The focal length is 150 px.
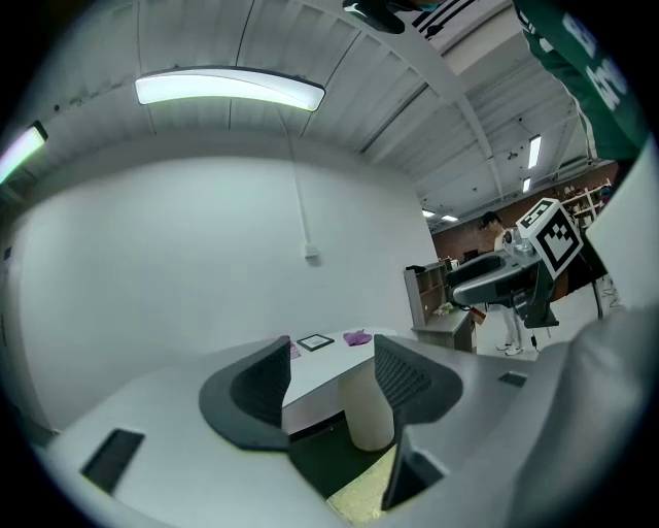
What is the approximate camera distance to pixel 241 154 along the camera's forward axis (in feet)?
3.220

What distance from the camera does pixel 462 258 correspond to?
497.3cm

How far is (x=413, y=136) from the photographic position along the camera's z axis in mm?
1477

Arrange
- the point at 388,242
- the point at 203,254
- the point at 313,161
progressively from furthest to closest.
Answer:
the point at 388,242
the point at 313,161
the point at 203,254

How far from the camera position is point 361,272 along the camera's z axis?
4.164ft

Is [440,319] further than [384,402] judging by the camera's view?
Yes

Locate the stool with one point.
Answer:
[360, 503]

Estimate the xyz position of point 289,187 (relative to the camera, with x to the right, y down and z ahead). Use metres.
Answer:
(-0.321, -0.584, 1.123)

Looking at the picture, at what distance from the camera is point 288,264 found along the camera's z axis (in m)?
0.999

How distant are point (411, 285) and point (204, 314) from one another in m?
1.699

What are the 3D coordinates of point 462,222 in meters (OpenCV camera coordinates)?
(5.100, -1.531, 4.847)

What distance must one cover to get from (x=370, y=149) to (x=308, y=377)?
7.117ft

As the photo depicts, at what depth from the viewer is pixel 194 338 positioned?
2.098 ft

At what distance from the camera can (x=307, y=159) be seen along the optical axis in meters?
1.266

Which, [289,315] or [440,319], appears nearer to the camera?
[289,315]

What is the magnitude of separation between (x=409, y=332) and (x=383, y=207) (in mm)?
1354

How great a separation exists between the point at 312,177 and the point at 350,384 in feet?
4.832

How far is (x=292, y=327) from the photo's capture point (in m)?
0.921
